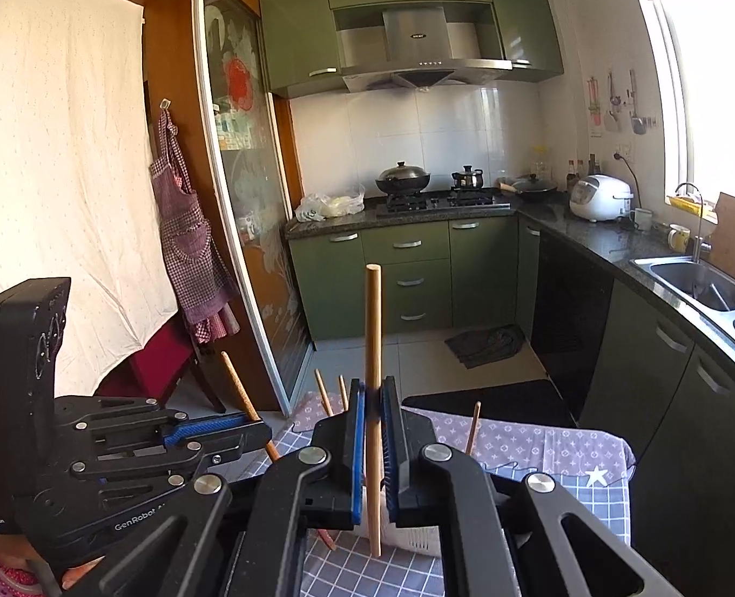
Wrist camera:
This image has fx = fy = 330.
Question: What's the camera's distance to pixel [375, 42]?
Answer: ~1.70 metres.

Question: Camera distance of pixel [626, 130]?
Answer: ~1.13 metres.

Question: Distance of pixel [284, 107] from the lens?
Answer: ~1.86 metres.

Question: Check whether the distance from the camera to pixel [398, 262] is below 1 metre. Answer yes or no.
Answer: No.

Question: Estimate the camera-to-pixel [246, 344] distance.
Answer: ~1.43 metres.

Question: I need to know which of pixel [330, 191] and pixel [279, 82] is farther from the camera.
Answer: Pixel [330, 191].

